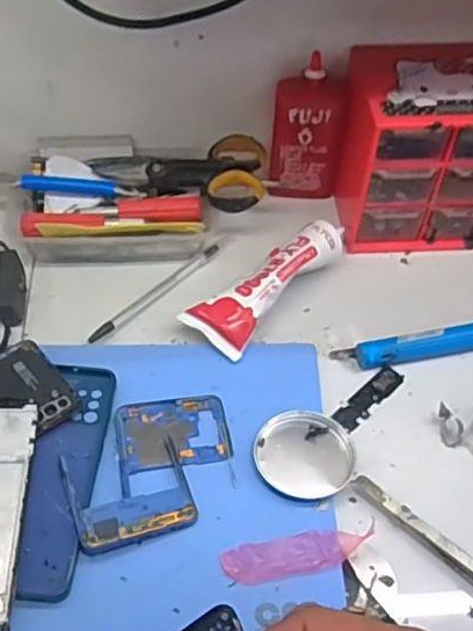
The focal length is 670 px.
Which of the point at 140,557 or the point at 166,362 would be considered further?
the point at 166,362

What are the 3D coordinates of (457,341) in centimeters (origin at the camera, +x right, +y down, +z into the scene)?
(15.8, 2.0, 48.4)

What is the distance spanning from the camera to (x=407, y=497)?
42.5 centimetres

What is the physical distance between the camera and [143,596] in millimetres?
368

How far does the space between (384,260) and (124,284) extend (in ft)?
0.70

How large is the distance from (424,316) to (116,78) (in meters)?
0.31

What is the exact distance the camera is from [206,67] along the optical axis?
0.55 meters

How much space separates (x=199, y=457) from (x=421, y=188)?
284mm

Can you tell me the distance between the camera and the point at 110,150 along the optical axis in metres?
0.58

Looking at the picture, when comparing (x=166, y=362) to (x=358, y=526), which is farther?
(x=166, y=362)

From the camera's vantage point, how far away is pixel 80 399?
0.45 meters

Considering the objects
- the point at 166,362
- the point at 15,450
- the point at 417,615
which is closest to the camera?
the point at 417,615

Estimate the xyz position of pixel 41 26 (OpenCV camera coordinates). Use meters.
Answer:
(-0.146, -0.211, 0.525)

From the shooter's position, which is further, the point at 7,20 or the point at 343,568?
the point at 7,20

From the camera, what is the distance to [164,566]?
37.9 centimetres

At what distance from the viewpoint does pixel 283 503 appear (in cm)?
40.7

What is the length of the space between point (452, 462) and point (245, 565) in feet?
0.53

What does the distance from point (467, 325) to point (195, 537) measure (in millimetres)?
253

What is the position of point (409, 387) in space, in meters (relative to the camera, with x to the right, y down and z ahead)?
(0.124, 0.053, 0.476)

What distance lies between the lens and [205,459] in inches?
16.66

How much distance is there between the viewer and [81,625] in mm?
357

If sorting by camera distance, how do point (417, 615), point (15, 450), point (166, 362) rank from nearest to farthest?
1. point (417, 615)
2. point (15, 450)
3. point (166, 362)

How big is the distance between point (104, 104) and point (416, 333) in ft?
1.02
